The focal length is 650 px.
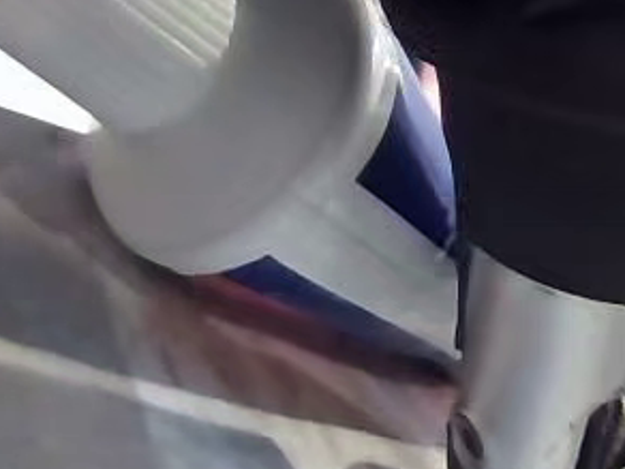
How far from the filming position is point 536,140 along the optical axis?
0.283 ft

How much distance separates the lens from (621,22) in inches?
2.73

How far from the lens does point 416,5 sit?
0.08m

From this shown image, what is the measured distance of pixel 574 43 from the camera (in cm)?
7.2

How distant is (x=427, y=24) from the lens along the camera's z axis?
0.08m

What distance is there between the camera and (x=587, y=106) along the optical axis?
7.6 cm

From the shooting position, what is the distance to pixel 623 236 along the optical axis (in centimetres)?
9.1
